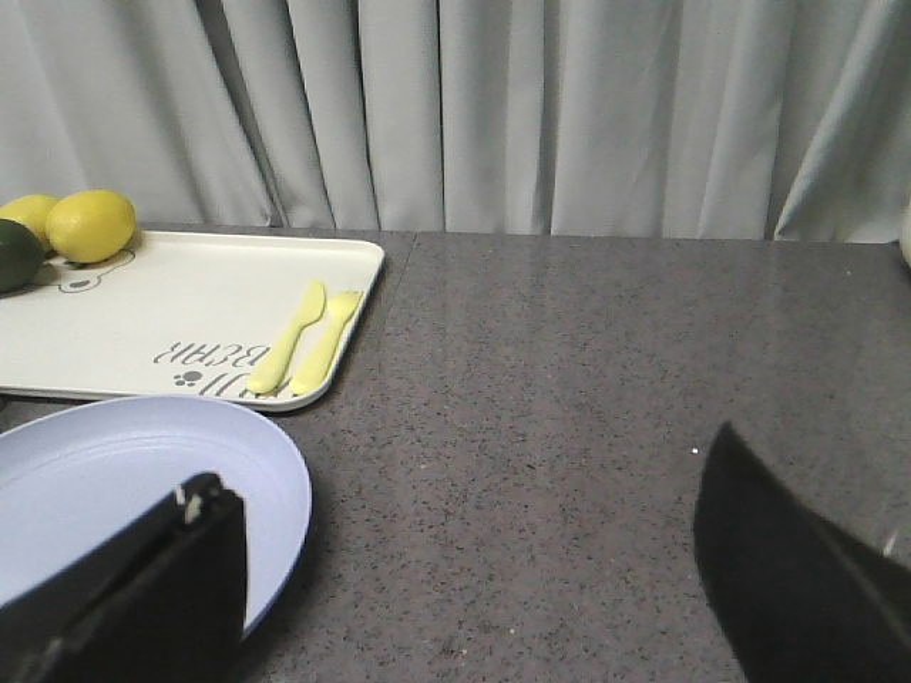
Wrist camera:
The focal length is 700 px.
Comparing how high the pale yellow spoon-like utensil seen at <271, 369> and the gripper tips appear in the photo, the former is higher.
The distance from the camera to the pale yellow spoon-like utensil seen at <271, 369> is 0.518 meters.
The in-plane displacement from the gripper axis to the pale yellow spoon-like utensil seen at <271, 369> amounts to 0.139 meters left and 0.141 meters down.
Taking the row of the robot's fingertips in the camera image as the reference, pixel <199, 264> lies above it.
